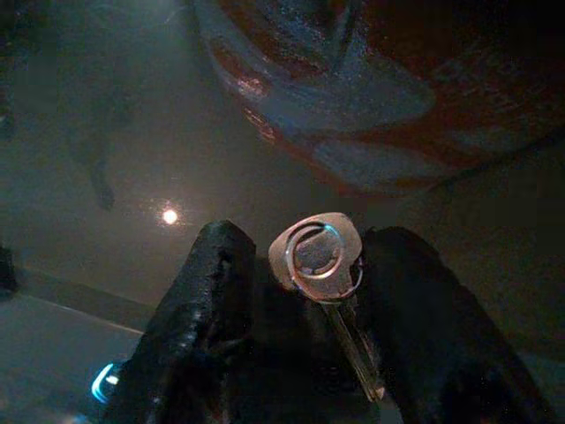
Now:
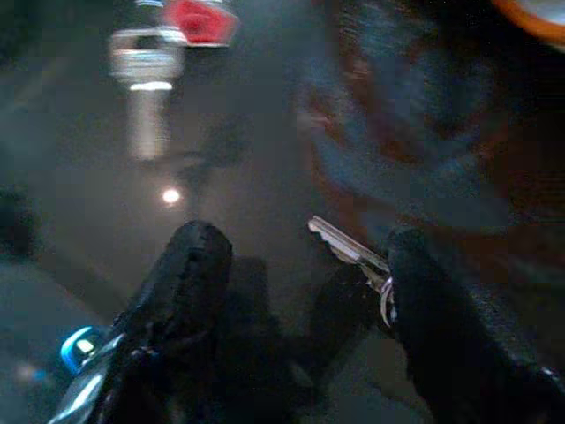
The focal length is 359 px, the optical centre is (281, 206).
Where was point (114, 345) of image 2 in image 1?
on the gripper
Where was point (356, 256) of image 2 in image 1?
moved
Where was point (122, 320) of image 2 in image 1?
on the gripper
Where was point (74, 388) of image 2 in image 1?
on the gripper
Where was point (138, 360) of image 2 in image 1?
on the gripper
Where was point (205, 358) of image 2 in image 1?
on the gripper
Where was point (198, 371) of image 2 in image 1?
on the gripper
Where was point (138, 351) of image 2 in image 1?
on the gripper
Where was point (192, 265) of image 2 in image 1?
on the gripper
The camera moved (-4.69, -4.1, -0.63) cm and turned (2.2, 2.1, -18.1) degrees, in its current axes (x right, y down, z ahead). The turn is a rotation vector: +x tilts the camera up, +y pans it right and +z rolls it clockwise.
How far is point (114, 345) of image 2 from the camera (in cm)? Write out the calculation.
Same point in image 1: it moves with the camera, so can't triangulate
Estimated depth ~ 5.8 cm
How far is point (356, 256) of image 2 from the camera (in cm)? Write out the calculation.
Same point in image 1: it moved, so can't triangulate
Estimated depth ~ 12.4 cm
